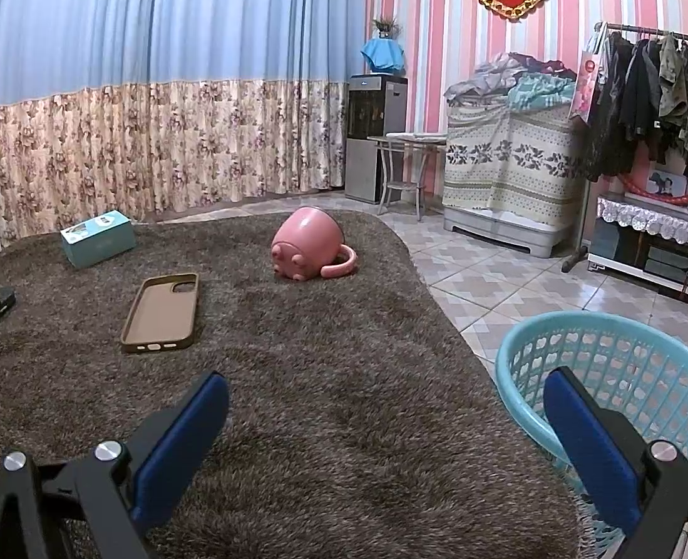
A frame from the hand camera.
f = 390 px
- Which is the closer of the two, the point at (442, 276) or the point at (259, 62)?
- the point at (442, 276)
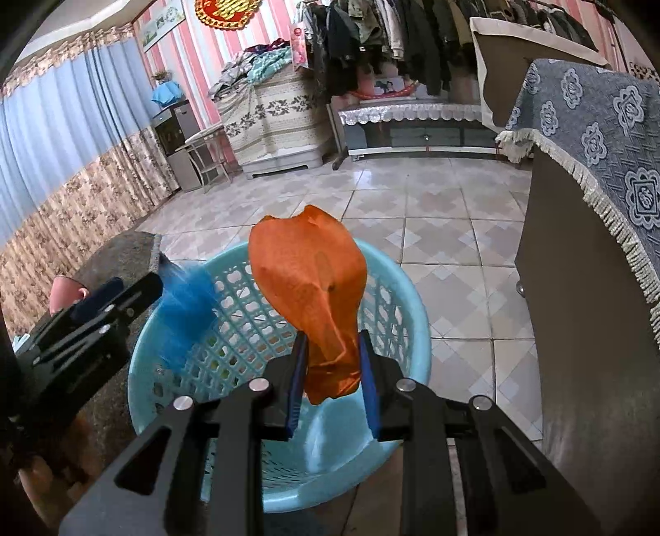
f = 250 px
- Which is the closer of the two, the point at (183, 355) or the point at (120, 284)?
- the point at (120, 284)
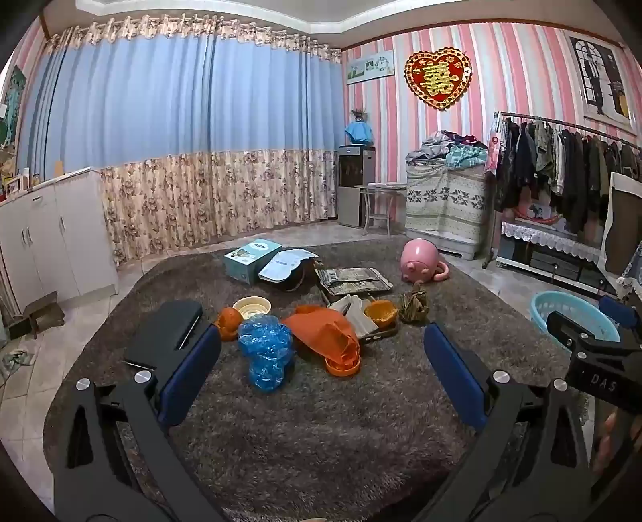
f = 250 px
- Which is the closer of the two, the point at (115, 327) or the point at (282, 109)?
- the point at (115, 327)
